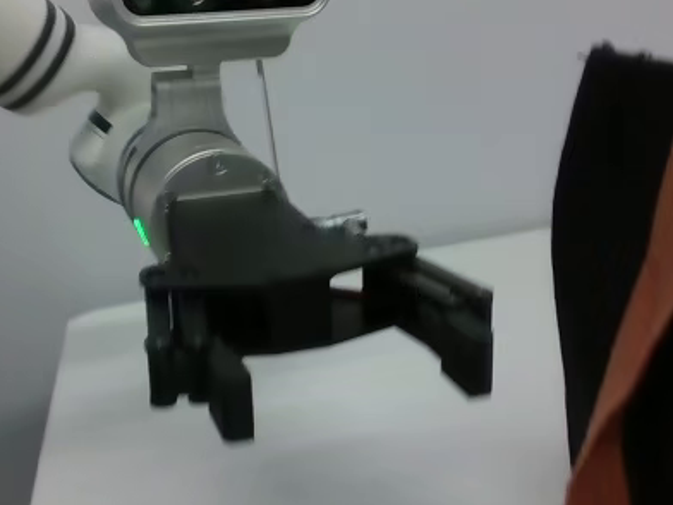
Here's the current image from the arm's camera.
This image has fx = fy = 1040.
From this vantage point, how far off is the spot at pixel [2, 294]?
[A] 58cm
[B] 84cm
B
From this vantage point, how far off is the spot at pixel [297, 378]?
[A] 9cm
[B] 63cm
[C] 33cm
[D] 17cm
B
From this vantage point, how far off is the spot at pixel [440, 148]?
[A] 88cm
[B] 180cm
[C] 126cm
A
